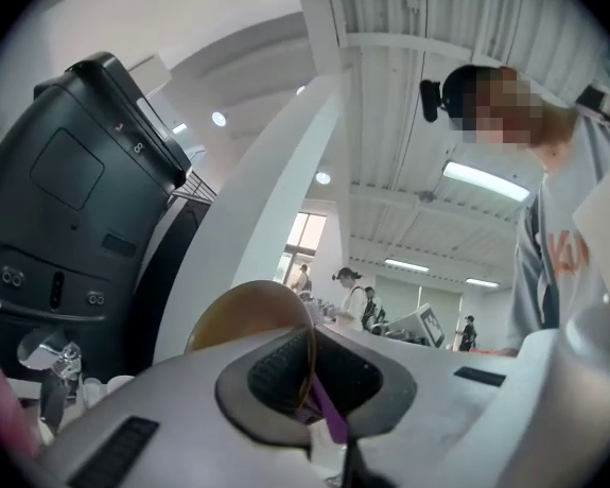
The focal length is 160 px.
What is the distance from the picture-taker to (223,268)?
39.7 centimetres

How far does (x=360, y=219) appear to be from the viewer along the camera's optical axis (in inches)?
123.31

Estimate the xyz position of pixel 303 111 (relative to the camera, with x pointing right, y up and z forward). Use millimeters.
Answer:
(-9, 648, 657)

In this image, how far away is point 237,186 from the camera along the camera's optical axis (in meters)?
0.523

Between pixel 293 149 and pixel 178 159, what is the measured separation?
37.7 cm

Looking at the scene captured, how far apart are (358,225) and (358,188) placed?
119.6cm

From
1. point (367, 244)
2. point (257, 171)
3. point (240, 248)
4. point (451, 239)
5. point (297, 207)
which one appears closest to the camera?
point (240, 248)

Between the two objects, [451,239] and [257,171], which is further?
[451,239]

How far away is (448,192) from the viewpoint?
1.728 metres

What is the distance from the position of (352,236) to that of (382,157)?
7.775ft

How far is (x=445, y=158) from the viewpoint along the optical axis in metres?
1.354

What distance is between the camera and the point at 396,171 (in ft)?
6.013

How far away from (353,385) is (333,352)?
0.022m

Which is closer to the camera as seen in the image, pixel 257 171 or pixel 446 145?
pixel 257 171

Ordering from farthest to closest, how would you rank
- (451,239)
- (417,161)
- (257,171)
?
(451,239) → (417,161) → (257,171)

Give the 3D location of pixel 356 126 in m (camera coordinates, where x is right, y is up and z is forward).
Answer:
(0.569, 1.311, 1.505)

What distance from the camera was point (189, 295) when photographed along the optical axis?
1.300ft

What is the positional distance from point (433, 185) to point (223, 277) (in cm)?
254.3

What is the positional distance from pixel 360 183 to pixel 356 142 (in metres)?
0.704

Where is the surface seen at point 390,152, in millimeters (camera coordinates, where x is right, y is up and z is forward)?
(1026, 1113, 1636)

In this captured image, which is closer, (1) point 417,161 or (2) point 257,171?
(2) point 257,171

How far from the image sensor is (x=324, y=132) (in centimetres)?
72.9

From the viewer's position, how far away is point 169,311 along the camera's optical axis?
397 millimetres
